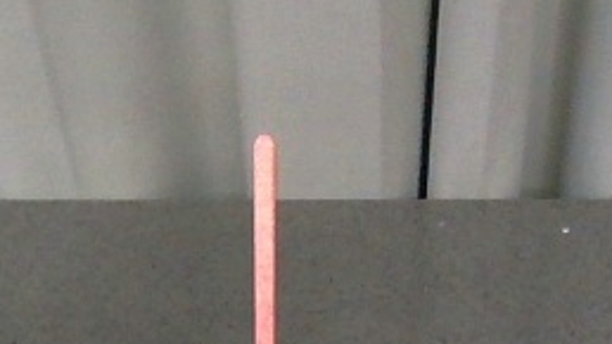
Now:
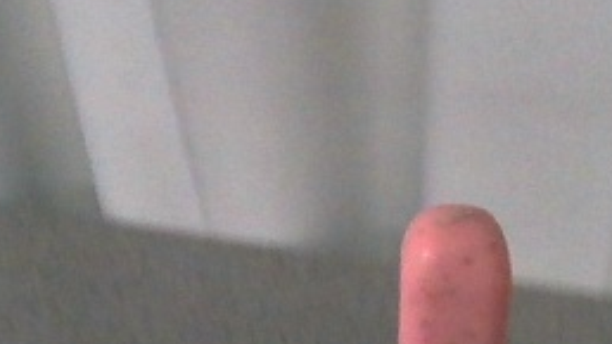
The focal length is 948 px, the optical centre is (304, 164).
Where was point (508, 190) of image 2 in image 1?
[304, 126]
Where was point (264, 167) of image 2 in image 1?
[121, 136]
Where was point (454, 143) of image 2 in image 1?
[261, 94]
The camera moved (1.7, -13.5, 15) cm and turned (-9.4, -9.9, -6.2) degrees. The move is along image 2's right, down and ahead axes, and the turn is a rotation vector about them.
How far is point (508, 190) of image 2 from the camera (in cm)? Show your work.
Match in image 1: (304, 126)
Lens distortion: small
Without the rotation = (304, 126) rotated by (9.4, 9.9, 6.2) degrees = (484, -25)
Disparity in y = -25 - 190 = -215 px
Pixels from centre = -25 - 164 = -189 px
Depth = (focal length · move down - pixels from centre · move ahead) / disparity = (948 · (-13.5) - (-189) · 15) / (-215) = (-12798 - (-2835)) / (-215) = -9963 / (-215) = 46.3 cm
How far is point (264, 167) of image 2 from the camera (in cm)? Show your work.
Match in image 1: (121, 136)
Lens distortion: small
Without the rotation = (121, 136) rotated by (9.4, 9.9, 6.2) degrees = (298, -31)
Disparity in y = -31 - 167 = -198 px
Pixels from centre = -31 - 164 = -195 px
Depth = (focal length · move down - pixels from centre · move ahead) / disparity = (948 · (-13.5) - (-195) · 15) / (-198) = (-12798 - (-2925)) / (-198) = -9873 / (-198) = 49.9 cm
